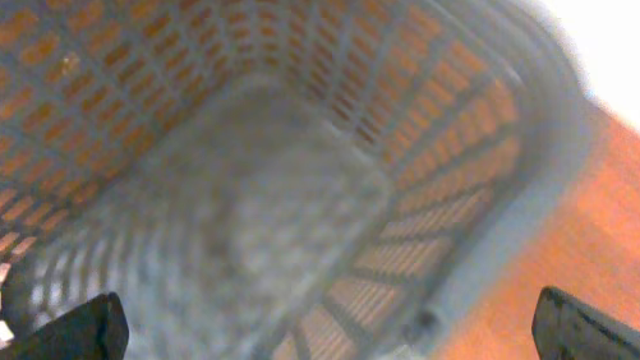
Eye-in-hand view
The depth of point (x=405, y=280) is 0.24 metres.
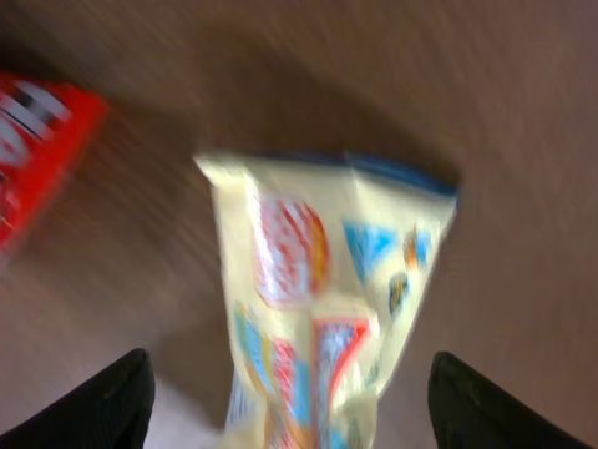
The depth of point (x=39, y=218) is 0.18 metres.
